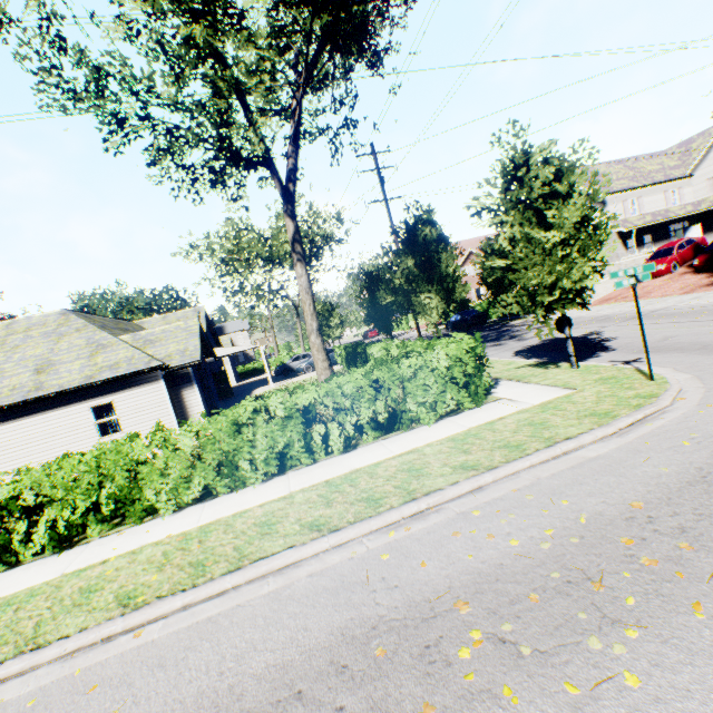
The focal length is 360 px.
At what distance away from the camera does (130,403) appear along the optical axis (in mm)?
15609

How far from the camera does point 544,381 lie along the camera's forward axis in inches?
383

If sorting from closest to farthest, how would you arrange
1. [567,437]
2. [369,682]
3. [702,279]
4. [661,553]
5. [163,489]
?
1. [369,682]
2. [661,553]
3. [567,437]
4. [163,489]
5. [702,279]

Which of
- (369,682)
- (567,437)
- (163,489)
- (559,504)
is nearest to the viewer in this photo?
(369,682)

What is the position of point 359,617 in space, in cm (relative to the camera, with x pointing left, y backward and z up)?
(-3, -367, -269)

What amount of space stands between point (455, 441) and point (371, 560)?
340cm

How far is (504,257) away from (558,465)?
6745 mm

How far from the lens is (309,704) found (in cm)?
293

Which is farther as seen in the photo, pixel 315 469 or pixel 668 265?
pixel 668 265

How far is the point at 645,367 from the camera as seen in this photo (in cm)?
893

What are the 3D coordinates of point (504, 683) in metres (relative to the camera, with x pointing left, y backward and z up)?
(-1.12, -2.70, -2.47)

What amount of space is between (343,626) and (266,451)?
180 inches

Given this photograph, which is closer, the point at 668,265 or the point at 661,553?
the point at 661,553

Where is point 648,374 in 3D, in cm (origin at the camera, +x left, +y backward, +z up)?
(-629, -767, -40)

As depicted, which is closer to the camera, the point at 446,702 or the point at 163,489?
the point at 446,702

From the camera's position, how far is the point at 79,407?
15.2 metres

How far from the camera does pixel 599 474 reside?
5.04m

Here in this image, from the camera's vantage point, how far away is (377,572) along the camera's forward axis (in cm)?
427

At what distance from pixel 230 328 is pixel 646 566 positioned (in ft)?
242

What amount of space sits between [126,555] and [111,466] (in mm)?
1841

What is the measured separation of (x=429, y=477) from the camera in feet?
19.8

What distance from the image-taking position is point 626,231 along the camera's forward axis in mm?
32688

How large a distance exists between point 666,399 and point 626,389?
3.31 ft
